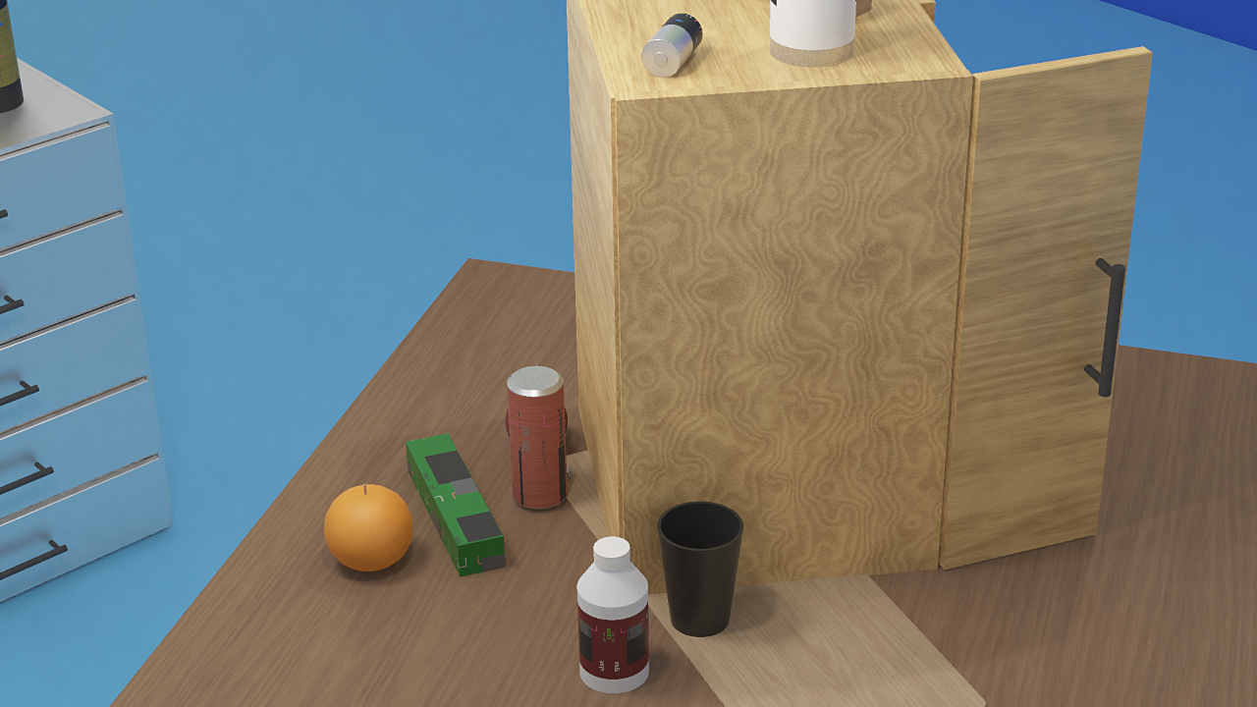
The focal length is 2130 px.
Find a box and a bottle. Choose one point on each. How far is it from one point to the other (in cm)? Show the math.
Box: at (455, 505), depth ≈ 199.1 cm
Bottle: at (613, 621), depth ≈ 176.8 cm
Gap in the image plane ≈ 17.0 cm
Depth gap = 199.1 - 176.8 = 22.3 cm
Straight-line distance = √(gap in the image plane² + depth gap²) = √(17.0² + 22.3²) = 28.0 cm
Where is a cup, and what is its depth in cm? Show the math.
Position in the image: (700, 565)
Opposite edges: (700, 502), (700, 636)
Apparent size = 636 - 502 = 134 px
Real size ≈ 11.7 cm
Depth = focal length × real size / apparent size = 2130 × 11.7 / 134 = 186.0 cm
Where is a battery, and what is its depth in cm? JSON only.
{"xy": [672, 45], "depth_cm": 170.1}
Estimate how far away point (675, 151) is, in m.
1.708
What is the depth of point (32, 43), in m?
5.393
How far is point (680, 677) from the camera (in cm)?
182.4
